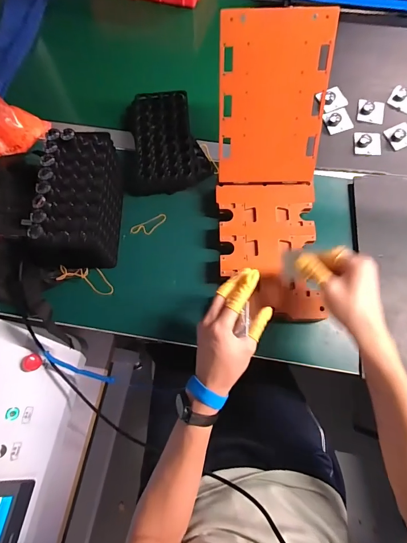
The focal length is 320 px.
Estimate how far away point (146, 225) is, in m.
0.59
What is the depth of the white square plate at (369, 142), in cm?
61.6
